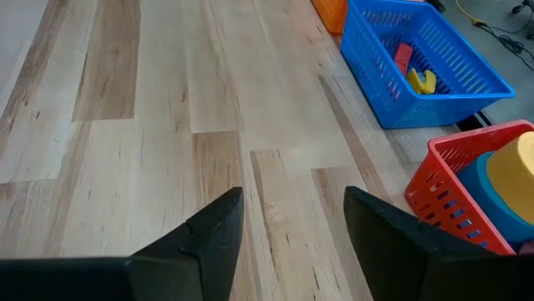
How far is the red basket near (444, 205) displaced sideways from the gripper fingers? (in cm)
10.7cm right
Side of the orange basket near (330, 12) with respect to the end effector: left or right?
right
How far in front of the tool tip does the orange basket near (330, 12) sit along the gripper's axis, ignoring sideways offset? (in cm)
27.2cm
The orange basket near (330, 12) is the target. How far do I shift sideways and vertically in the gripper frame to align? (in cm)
6.0cm right, 9.8cm up
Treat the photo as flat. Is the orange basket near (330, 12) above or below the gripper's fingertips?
above
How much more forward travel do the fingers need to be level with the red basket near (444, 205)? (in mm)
63mm
